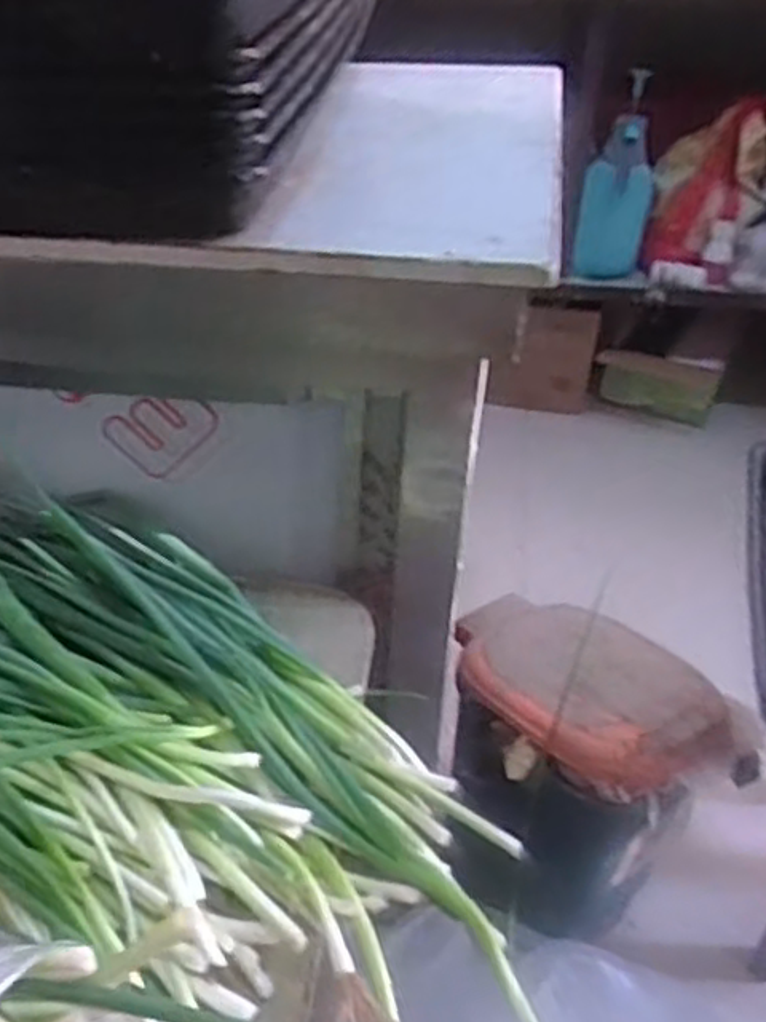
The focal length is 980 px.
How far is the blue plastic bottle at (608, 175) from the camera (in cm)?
133.3
